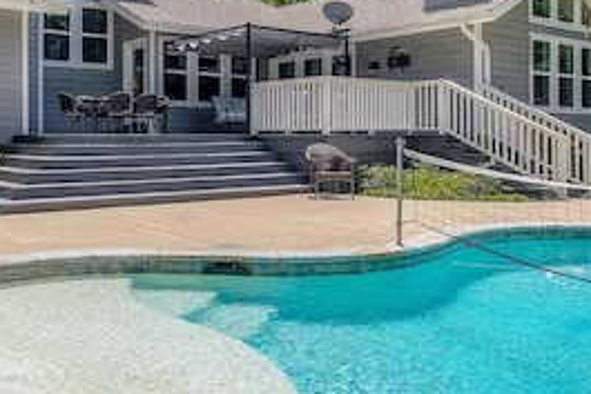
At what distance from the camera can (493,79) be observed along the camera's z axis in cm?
1451

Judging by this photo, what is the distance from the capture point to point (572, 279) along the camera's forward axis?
7.58m

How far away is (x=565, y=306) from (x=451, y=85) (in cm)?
716

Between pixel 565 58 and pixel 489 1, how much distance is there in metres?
3.55

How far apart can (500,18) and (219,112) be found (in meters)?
6.23

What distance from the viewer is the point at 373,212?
31.7 ft

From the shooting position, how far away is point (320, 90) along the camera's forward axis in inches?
487

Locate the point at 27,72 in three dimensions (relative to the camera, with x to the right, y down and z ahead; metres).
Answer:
(-4.93, -2.30, 10.79)

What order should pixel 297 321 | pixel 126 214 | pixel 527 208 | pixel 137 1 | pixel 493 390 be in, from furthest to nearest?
pixel 137 1 > pixel 527 208 > pixel 126 214 > pixel 297 321 > pixel 493 390

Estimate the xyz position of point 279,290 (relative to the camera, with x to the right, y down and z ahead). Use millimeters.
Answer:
(-193, 816, 5940)

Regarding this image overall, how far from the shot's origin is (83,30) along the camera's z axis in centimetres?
1312

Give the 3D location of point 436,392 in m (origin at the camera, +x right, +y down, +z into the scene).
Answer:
(0.78, 1.15, 4.33)

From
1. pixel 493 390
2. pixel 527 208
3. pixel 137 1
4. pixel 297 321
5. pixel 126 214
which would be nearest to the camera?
pixel 493 390

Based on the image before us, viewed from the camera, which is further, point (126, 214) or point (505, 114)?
point (505, 114)

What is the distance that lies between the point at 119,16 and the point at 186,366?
433 inches

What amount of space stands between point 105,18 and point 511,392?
1174 cm

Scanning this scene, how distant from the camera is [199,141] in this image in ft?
39.2

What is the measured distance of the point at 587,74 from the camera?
17198 millimetres

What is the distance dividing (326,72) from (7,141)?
7.89m

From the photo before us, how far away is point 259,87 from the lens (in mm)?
13292

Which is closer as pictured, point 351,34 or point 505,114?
point 505,114

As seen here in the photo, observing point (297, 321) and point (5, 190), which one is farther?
point (5, 190)

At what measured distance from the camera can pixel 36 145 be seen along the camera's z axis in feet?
32.9
